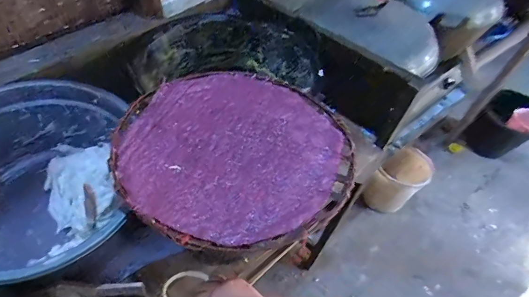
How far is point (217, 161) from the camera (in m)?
0.562
